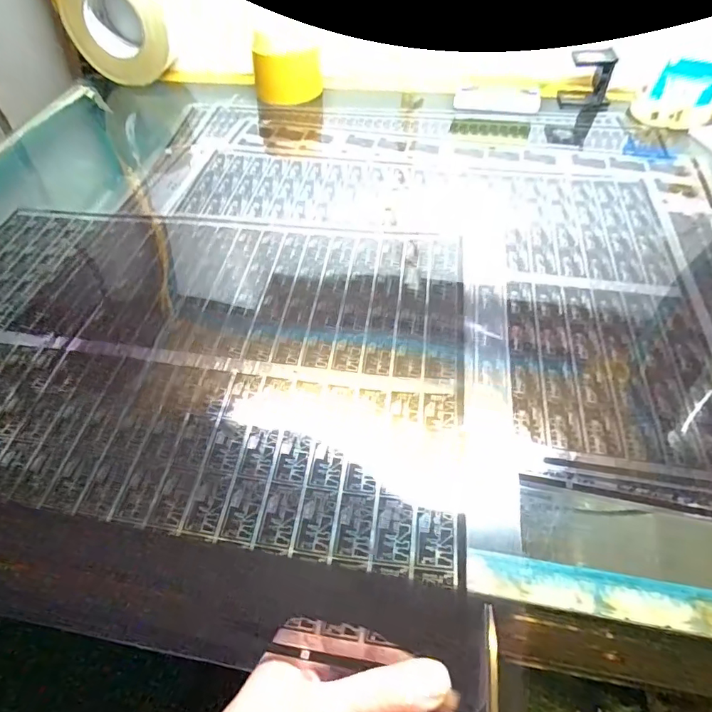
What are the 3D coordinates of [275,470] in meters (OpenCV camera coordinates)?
(-0.050, 0.071, 0.271)

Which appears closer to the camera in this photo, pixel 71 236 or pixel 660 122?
pixel 71 236

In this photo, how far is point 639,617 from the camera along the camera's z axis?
0.23m

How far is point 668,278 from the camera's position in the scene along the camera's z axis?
39.1 centimetres

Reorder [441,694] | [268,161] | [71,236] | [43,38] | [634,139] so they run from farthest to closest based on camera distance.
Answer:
[43,38] → [634,139] → [268,161] → [71,236] → [441,694]

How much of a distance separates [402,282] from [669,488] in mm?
221

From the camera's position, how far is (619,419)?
0.981 feet

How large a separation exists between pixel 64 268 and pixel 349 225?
10.12 inches

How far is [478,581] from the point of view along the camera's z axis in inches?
9.47

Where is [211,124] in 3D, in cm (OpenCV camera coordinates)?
(-17.9, -28.1, 56.5)

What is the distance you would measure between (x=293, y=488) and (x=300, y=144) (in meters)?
0.42

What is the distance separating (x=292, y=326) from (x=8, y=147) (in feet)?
1.36

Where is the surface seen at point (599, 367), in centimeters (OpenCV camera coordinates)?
(16.3, 1.0, 32.8)

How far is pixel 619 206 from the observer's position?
458 mm

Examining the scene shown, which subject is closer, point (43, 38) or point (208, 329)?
point (208, 329)

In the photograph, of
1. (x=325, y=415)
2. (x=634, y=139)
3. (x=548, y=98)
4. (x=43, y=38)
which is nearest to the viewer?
(x=325, y=415)

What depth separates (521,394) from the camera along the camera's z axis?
31.1 cm

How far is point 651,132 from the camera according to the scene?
0.56 meters

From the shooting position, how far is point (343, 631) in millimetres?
213

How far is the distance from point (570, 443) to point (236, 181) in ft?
1.29

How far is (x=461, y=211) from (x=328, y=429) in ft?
0.86

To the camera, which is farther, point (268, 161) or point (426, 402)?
point (268, 161)

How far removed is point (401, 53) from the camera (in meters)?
0.65
